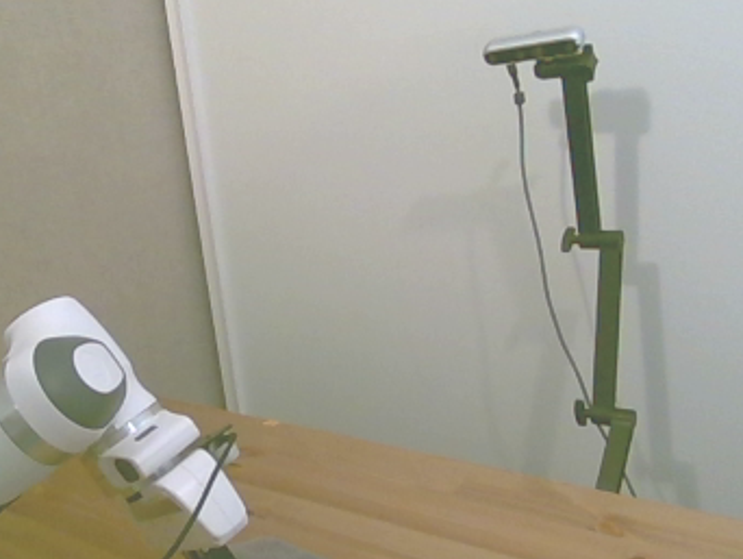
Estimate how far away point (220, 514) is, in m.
0.69
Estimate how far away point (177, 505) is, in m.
0.73
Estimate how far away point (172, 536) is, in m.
0.78
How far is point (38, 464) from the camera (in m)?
0.67
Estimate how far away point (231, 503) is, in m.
0.70
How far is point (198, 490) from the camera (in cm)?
69.6
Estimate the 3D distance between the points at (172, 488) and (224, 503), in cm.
4.4
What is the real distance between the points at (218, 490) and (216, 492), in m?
0.003
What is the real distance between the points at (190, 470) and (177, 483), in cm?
1.5
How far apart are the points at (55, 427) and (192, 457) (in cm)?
11.9
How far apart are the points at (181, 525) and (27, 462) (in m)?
0.15
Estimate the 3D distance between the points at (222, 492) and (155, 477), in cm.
5.7
